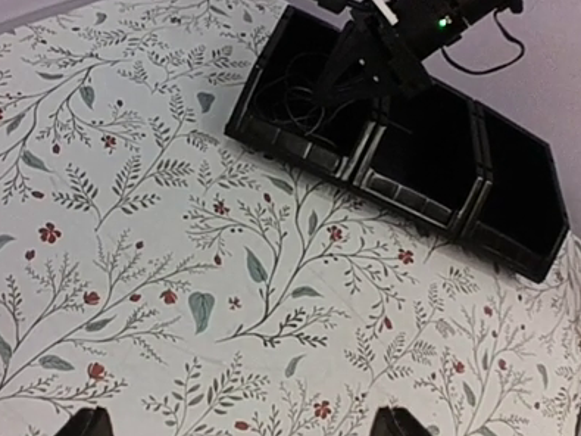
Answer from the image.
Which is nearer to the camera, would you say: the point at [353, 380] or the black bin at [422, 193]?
point at [353, 380]

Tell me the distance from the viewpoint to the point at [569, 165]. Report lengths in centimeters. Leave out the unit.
64

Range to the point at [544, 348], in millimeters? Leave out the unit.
473

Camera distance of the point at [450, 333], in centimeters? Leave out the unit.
43

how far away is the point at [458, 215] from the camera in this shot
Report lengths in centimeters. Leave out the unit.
46

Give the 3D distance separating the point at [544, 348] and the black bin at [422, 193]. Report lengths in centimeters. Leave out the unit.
22

